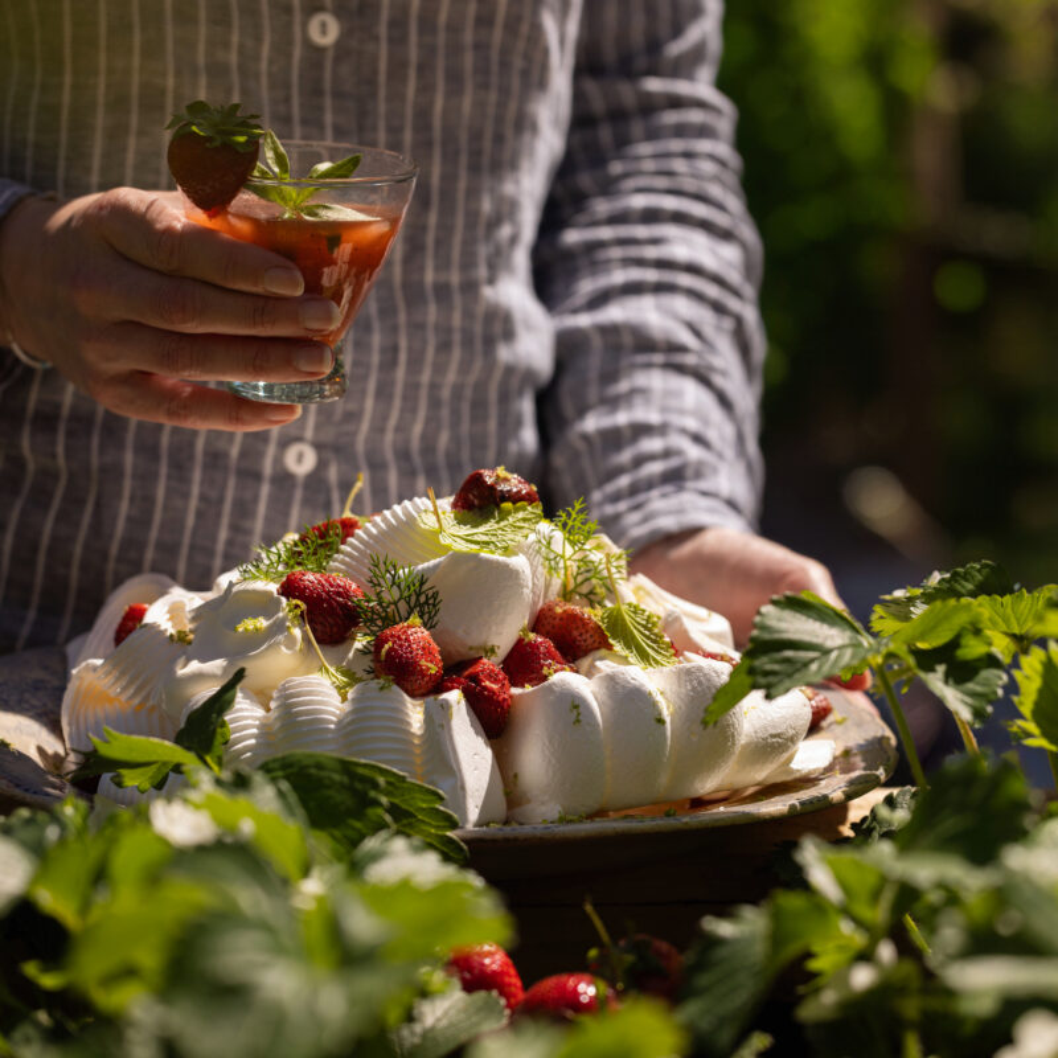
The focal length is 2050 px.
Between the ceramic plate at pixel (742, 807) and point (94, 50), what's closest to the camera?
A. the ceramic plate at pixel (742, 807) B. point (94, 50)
A. the ceramic plate at pixel (742, 807)
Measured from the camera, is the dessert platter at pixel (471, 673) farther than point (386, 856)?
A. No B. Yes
B. Yes
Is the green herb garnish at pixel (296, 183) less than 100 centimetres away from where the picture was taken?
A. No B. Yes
B. Yes
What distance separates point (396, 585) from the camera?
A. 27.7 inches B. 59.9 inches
A. 27.7 inches
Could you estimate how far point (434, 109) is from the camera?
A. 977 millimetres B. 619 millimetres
A. 977 millimetres
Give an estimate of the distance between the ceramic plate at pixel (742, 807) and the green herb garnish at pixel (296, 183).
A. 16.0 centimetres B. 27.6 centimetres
B. 27.6 centimetres
